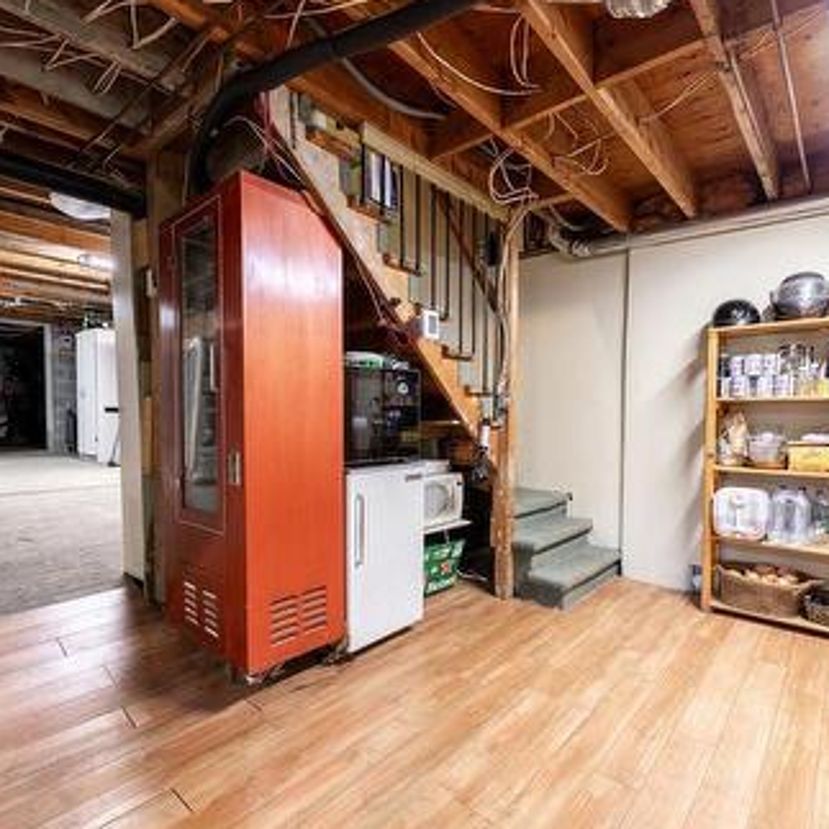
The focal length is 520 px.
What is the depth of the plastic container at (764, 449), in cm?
305.3
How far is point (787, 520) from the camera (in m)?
3.08
